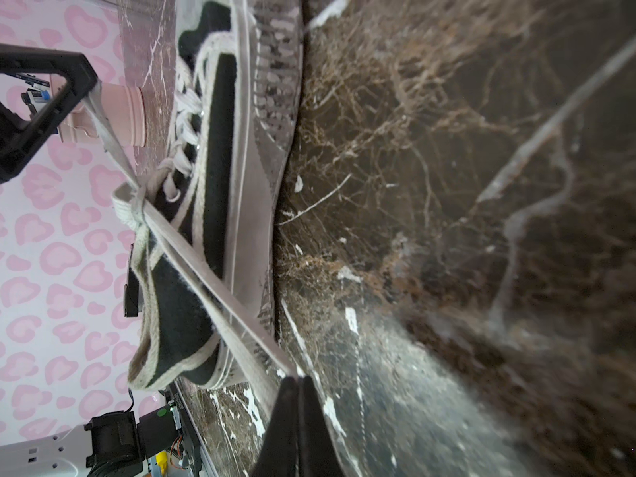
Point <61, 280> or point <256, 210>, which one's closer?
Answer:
The nearer one is point <256, 210>.
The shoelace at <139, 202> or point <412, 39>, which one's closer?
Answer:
The nearer one is point <412, 39>.
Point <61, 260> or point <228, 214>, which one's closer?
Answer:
The nearer one is point <228, 214>.
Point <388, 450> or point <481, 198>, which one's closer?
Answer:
The nearer one is point <481, 198>.
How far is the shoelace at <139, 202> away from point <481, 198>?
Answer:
Approximately 0.142 meters.
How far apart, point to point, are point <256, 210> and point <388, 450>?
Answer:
Best guess: 0.119 meters.
